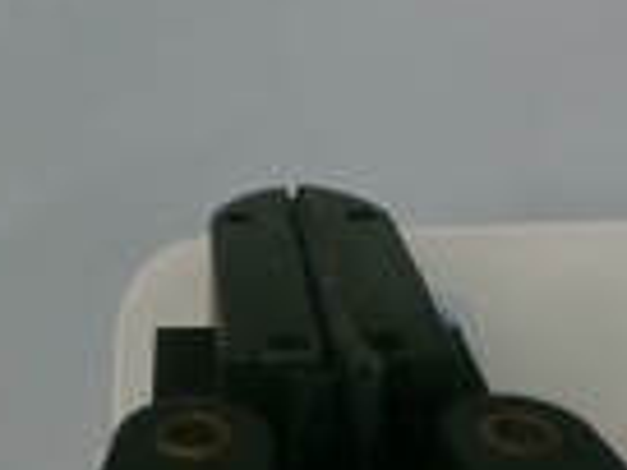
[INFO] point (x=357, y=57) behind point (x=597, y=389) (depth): 4.4 centimetres
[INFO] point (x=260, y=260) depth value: 9.5 centimetres
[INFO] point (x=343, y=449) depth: 8.1 centimetres
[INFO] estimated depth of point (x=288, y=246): 9.8 centimetres
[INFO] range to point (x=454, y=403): 8.1 centimetres
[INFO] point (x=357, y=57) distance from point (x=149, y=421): 9.7 centimetres
